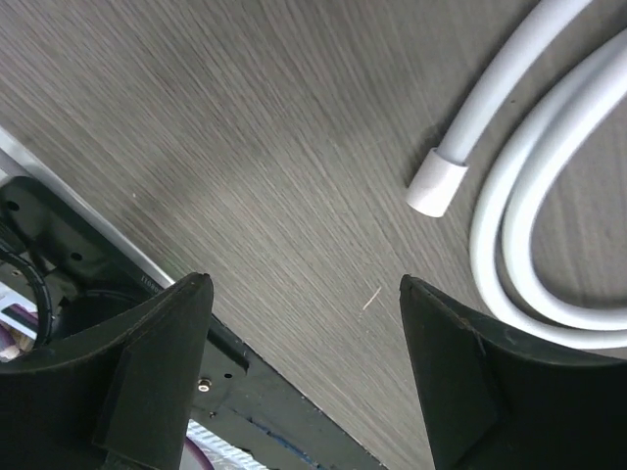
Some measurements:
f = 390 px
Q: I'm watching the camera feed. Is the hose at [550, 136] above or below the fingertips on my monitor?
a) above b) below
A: a
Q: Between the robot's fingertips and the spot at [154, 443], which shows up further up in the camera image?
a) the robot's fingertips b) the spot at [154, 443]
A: a
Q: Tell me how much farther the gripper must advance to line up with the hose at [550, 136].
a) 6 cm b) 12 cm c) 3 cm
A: a
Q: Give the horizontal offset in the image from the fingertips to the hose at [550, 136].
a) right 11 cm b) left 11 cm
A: a
